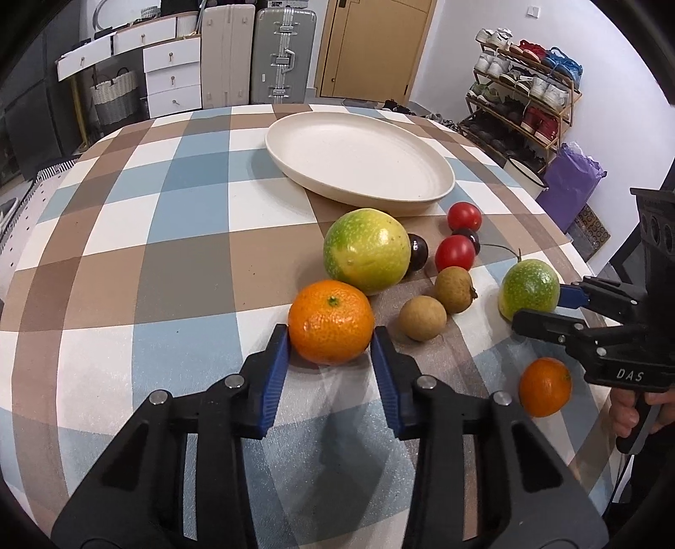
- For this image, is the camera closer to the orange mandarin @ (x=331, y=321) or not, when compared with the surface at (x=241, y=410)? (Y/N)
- N
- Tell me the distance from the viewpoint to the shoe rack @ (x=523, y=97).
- 1.224 meters
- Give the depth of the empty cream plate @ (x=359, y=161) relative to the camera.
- 0.333 meters
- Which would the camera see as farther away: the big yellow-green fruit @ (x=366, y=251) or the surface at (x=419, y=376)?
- the big yellow-green fruit @ (x=366, y=251)
